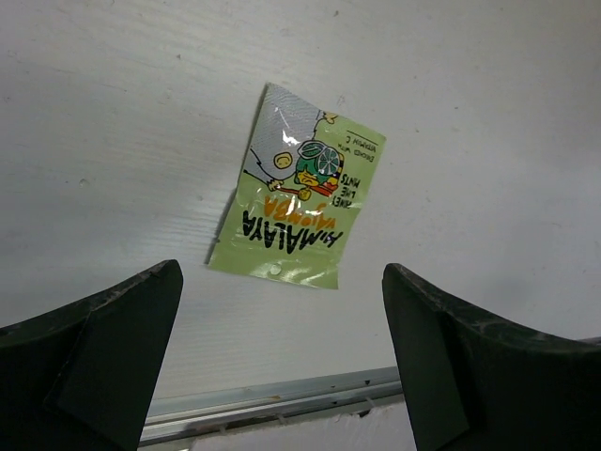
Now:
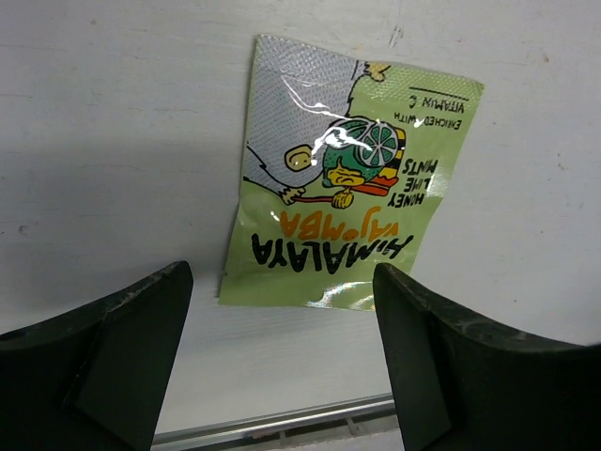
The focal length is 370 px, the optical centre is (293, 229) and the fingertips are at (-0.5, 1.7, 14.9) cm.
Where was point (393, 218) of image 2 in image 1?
[333, 214]
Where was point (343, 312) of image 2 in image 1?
[293, 286]
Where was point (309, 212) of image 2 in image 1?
[283, 199]
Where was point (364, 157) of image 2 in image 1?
[320, 167]
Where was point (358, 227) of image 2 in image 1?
[311, 217]
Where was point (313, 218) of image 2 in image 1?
[285, 204]
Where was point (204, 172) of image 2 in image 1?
[219, 162]
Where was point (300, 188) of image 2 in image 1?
[280, 180]
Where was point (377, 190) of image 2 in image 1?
[325, 191]
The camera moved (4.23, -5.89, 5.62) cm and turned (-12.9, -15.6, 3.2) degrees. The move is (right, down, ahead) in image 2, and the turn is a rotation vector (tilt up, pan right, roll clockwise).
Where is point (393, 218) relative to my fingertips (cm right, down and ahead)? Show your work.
Match in image 1: (333, 214)
Lens distortion: small
Corrected for the turn = (333, 214) rotated by (12.9, 15.6, -3.2) degrees = (441, 118)
Shift in y = 118 − 218 = -100 px
Pixels from centre = 118 − 229 = -111 px
Depth = (focal length × move down − pixels from centre × move ahead) / shift = (370 × (-5.89) − (-111) × 5.62) / (-100) = (-2179.3 − (-623.82)) / (-100) = -1555.48 / (-100) = 15.6 cm
Right of the camera = (x − centre x) × depth / focal length = (393 − 293) × 15.6 / 370 = 4.2 cm
Down from the camera = (y − centre y) × depth / focal length = (218 − 229) × 15.6 / 370 = -0.5 cm
From the fingertips = (right, down, depth) − fingertips = (4.2, -0.5, 15.6) − (-0.5, 1.7, 14.9) = (4.7, -2.2, 0.7) cm
Would the fingertips close on that exact spot? no
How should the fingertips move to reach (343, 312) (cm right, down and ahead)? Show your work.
Match in image 1: (293, 286)
Lens distortion: small
Corrected for the turn = (293, 286) rotated by (12.9, 15.6, -3.2) degrees = (397, 199)
Shift in y = 199 − 312 = -113 px
Pixels from centre = 199 − 229 = -30 px
Depth = (focal length × move down − pixels from centre × move ahead) / shift = (370 × (-5.89) − (-30) × 5.62) / (-113) = (-2179.3 − (-168.6)) / (-113) = -2010.7 / (-113) = 17.8 cm
Right of the camera = (x − centre x) × depth / focal length = (343 − 293) × 17.8 / 370 = 2.4 cm
Down from the camera = (y − centre y) × depth / focal length = (312 − 229) × 17.8 / 370 = 4.0 cm
From the fingertips = (right, down, depth) − fingertips = (2.4, 4.0, 17.8) − (-0.5, 1.7, 14.9) = (2.9, 2.3, 2.9) cm
Would the fingertips close on that exact spot? no
